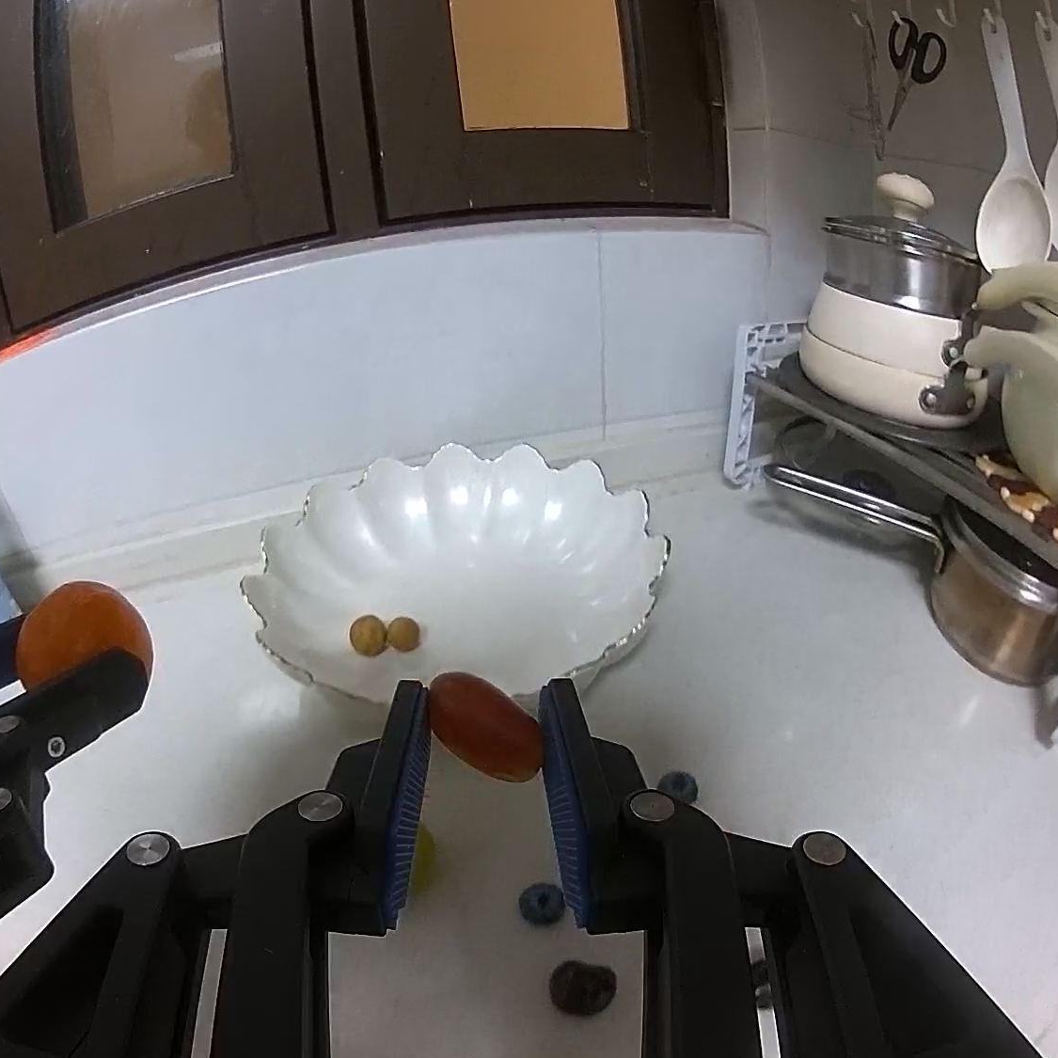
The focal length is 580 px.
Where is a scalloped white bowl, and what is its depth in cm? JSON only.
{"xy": [552, 497], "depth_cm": 47.1}
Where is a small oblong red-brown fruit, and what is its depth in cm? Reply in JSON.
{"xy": [486, 728], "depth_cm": 11.4}
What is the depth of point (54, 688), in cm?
10.5
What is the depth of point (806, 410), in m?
0.405
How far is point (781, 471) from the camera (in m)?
0.424
